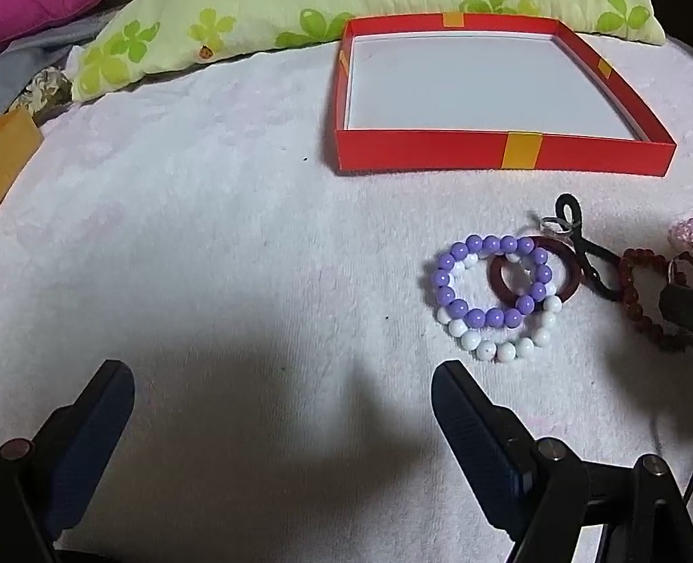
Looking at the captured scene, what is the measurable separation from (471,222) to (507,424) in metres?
0.170

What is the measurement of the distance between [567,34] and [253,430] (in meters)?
0.503

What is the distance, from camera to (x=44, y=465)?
0.190 feet

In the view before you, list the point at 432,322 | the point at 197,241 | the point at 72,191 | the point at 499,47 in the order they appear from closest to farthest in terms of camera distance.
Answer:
the point at 432,322
the point at 197,241
the point at 72,191
the point at 499,47

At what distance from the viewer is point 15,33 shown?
46.4 centimetres

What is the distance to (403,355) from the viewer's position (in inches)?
7.67

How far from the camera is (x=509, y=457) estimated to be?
3.00 inches

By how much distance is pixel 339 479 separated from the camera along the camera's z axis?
164 millimetres

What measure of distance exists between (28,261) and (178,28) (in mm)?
348

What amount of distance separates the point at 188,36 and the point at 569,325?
50.2 cm

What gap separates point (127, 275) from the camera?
23.9cm

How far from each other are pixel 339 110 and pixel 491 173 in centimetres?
12.3

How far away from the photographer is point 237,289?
225mm

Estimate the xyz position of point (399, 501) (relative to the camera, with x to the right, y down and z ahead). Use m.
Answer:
(0.026, 0.094, 0.157)

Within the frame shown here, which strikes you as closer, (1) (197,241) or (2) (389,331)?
(2) (389,331)

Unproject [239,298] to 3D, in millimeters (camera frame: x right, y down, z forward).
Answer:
(-59, 10, 222)

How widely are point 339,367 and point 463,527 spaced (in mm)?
97

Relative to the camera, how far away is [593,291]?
0.199m

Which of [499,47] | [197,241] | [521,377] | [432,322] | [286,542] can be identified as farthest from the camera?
[499,47]

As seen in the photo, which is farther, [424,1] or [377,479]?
[424,1]

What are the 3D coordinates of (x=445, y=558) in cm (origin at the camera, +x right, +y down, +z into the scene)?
(4.7, 11.6, 14.1)

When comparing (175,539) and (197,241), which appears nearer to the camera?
(175,539)

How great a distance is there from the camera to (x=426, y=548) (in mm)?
144
